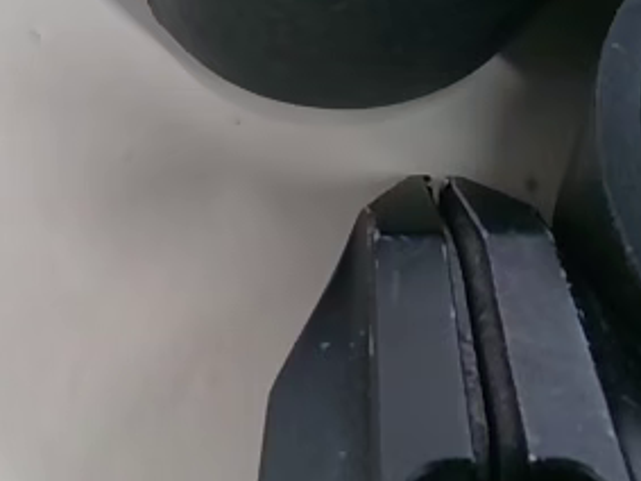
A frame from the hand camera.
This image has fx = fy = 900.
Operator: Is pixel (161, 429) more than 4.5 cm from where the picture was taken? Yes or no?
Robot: Yes
